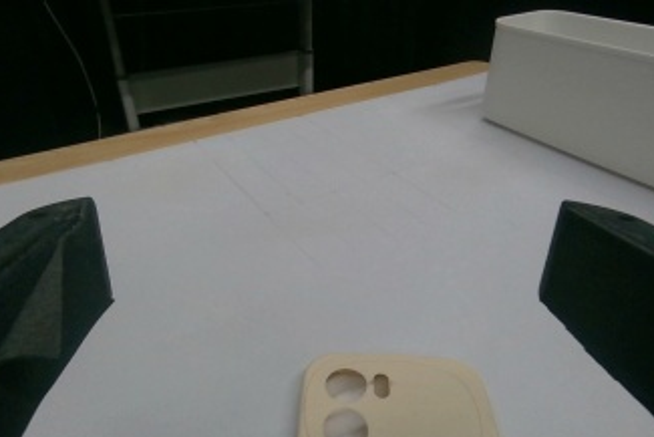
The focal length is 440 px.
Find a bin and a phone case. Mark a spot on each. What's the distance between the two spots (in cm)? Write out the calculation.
Bin: at (620, 91), depth ≈ 33.8 cm
Phone case: at (401, 423), depth ≈ 18.7 cm
Difference across the image ≈ 28.3 cm
Depth difference = 33.8 - 18.7 = 15.1 cm
Total distance = √(difference across the image² + depth difference²) = √(28.3² + 15.1²) = 32.1 cm
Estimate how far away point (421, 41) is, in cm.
146.0
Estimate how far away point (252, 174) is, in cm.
37.3
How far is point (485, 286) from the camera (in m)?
0.262
